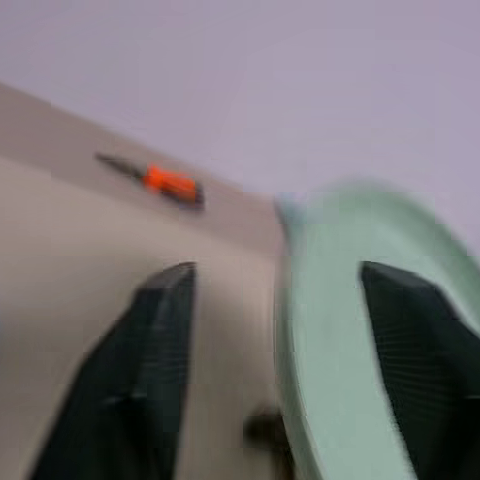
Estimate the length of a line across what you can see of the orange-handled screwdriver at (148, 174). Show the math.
Physical span ≈ 15.5 cm
Endpoints: (100, 153), (204, 199)
Apparent span = √((204 - 100)² + (199 - 153)²) = 114 px
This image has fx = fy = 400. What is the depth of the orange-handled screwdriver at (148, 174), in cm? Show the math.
Distance = focal length · physical span / apparent span = 400 · 15.5 / 114 = 54.4 cm
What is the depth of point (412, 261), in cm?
23.1
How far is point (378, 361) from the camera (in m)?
0.10
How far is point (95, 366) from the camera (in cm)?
6.5
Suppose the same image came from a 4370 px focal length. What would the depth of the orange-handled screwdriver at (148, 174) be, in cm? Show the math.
Distance = focal length · physical span / apparent span = 4370 · 15.5 / 114 = 594.2 cm
